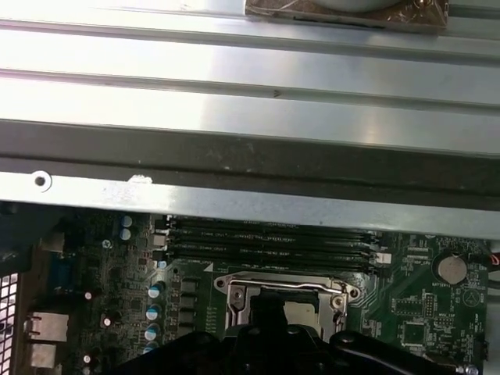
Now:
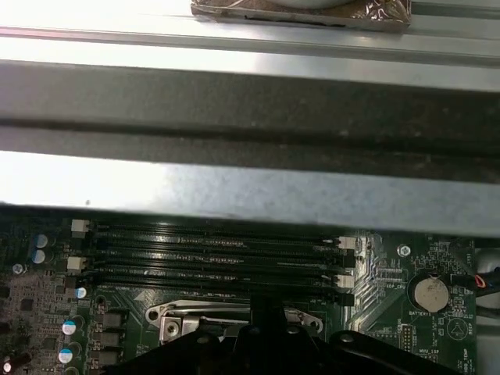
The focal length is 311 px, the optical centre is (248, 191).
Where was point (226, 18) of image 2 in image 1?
[277, 18]
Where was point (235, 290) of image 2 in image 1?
[289, 263]
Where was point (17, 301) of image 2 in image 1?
[106, 270]
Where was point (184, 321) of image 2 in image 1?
[248, 288]
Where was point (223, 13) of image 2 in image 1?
[274, 15]
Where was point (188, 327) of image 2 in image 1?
[251, 294]
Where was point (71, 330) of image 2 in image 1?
[155, 294]
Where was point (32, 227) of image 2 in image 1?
hidden
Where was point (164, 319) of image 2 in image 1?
[230, 286]
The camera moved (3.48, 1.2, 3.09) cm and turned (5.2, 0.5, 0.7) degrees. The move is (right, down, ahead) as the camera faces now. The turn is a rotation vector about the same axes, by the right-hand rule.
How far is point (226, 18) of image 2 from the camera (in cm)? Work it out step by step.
Match in image 1: (277, 18)
Lens distortion: small
Without the rotation = (277, 18) rotated by (-5.2, -0.5, -0.7) degrees = (271, 53)
Parallax in x = 271 − 226 = 45 px
Pixels from centre = 271 − 248 = 23 px
Depth = (focal length × move right − pixels from centre × move ahead) / parallax = (311 × 3.48 − 23 × 3.09) / 45 = (1082.28 − 71.07) / 45 = 1011.21 / 45 = 22.5 cm
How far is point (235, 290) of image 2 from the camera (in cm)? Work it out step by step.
Match in image 1: (289, 263)
Lens distortion: small
Without the rotation = (289, 263) rotated by (-5.2, -0.5, -0.7) degrees = (288, 293)
Parallax in x = 288 − 235 = 53 px
Pixels from centre = 288 − 248 = 40 px
Depth = (focal length × move right − pixels from centre × move ahead) / parallax = (311 × 3.48 − 40 × 3.09) / 53 = (1082.28 − 123.6) / 53 = 958.68 / 53 = 18.1 cm
